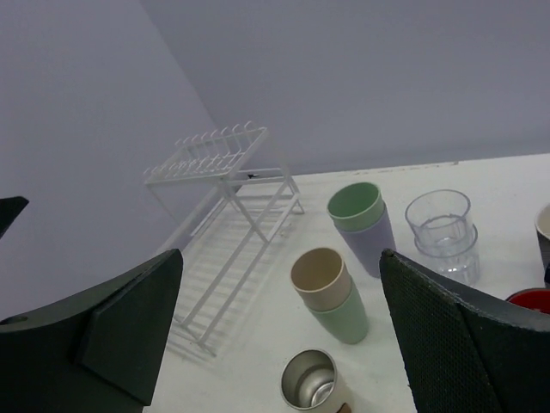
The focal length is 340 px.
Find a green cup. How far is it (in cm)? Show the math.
Location: (346, 206)
Edges: (330, 216), (381, 199)
Apparent size = sqrt((381 - 330)**2 + (216 - 199)**2) = 54 px
Actual size ~ 8.4 cm
Distance = focal length * actual size / apparent size = 340 * 8.4 / 54 = 52.9 cm
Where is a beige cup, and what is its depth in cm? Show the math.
Location: (320, 275)
Edges: (307, 252), (335, 307)
Apparent size = sqrt((335 - 307)**2 + (307 - 252)**2) = 62 px
Actual size ~ 8.6 cm
Distance = focal length * actual size / apparent size = 340 * 8.6 / 62 = 47.2 cm
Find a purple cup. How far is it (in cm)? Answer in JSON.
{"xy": [367, 243], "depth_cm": 51.9}
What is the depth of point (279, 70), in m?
0.836
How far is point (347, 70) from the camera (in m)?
0.750
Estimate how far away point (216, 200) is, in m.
1.046
